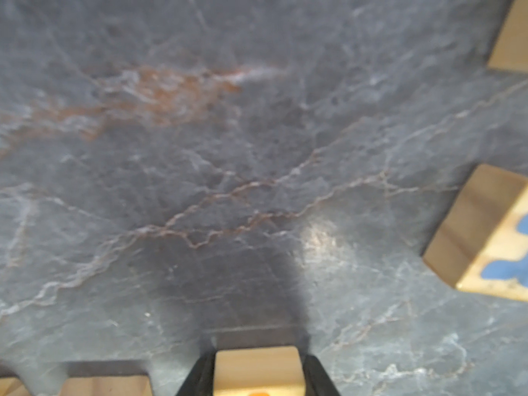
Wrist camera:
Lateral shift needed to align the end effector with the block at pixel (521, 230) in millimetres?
64 millimeters right
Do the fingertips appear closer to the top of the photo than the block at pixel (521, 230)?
no
